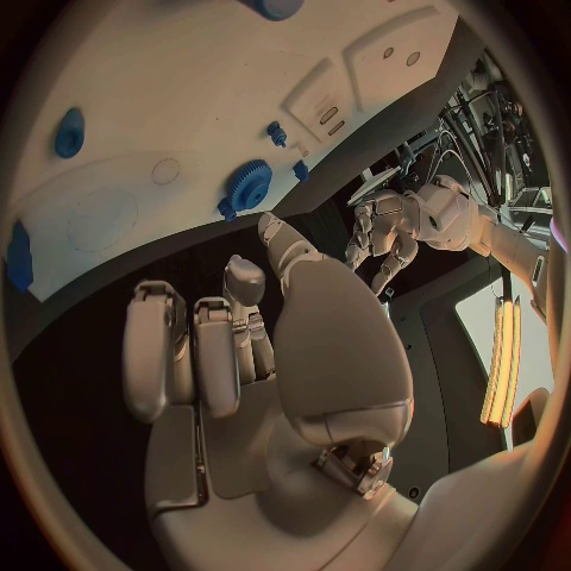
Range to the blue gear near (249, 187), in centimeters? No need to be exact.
It's 17 centimeters away.
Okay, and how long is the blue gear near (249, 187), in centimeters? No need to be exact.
It's about 8 centimeters long.
